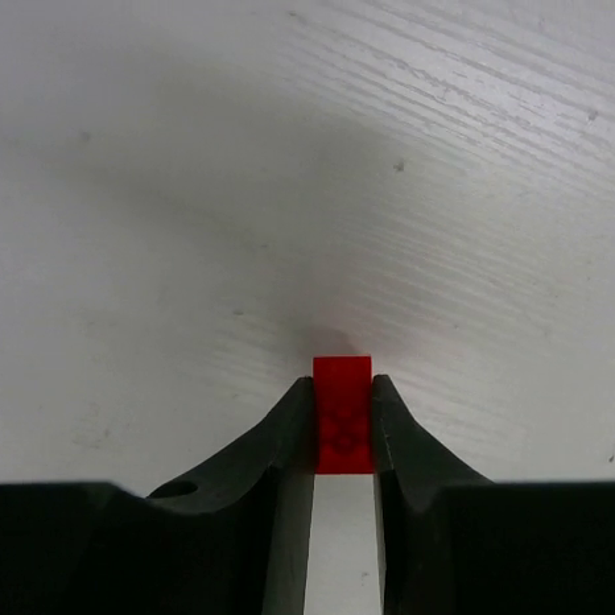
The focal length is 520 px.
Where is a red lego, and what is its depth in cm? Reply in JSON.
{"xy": [342, 412], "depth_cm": 15.0}
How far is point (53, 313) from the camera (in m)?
0.16
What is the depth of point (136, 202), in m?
0.15
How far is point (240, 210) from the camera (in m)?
0.15
